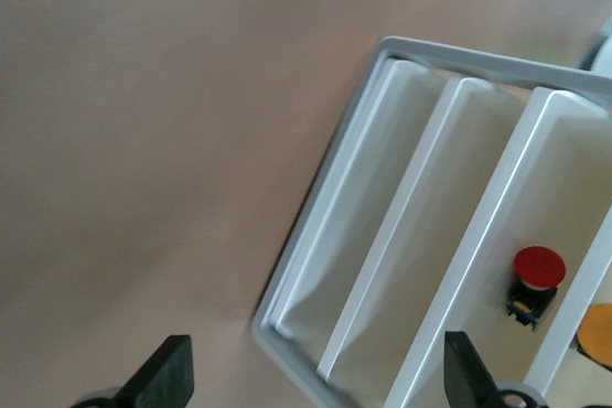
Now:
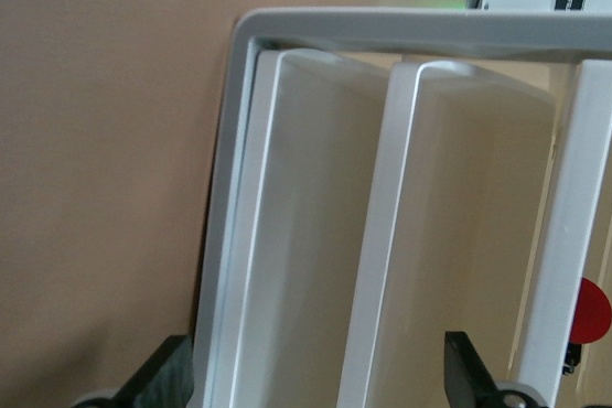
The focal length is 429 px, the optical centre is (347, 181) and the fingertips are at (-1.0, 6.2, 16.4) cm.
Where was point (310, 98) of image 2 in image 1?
[406, 92]
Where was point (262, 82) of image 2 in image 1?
[382, 75]
